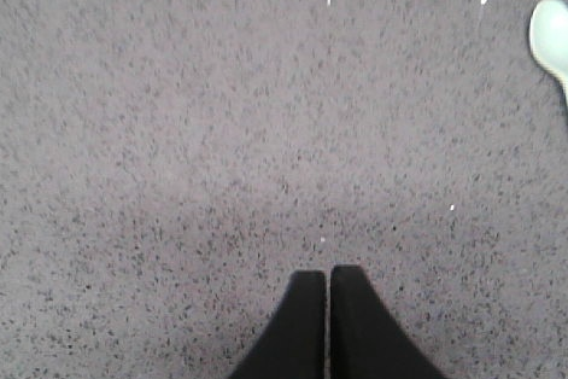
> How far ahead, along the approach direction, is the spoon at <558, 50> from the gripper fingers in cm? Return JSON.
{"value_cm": 26.8}
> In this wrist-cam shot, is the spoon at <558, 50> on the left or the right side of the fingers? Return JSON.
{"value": "right"}
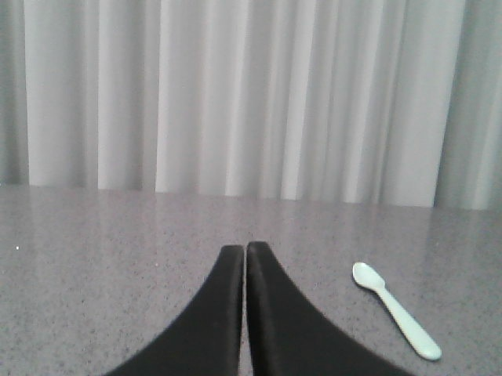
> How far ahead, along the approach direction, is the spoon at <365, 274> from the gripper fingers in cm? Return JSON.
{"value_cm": 28.4}
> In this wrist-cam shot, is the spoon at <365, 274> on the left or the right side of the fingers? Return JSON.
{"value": "right"}
